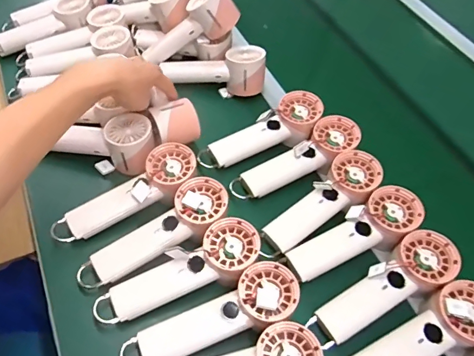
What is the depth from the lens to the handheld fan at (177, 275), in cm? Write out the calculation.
Edges: (100, 324), (254, 229)
Physical size across the line of sight: about 20.4 cm
Size in the image = sqrt((254 - 100)^2 + (324 - 229)^2) = 181 px
Focal length: about 400 px
Depth = focal length * physical size / size in the image = 400 * 20.4 / 181 = 45.1 cm
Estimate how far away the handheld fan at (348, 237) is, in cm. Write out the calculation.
Edges: (299, 279), (418, 197)
Physical size across the line of sight: about 17.9 cm
Size in the image = sqrt((418 - 299)^2 + (279 - 197)^2) = 145 px
Depth = focal length * physical size / size in the image = 400 * 17.9 / 145 = 49.4 cm
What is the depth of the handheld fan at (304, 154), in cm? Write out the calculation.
Edges: (237, 198), (354, 121)
Physical size across the line of sight: about 19.5 cm
Size in the image = sqrt((354 - 237)^2 + (198 - 121)^2) = 140 px
Depth = focal length * physical size / size in the image = 400 * 19.5 / 140 = 55.7 cm
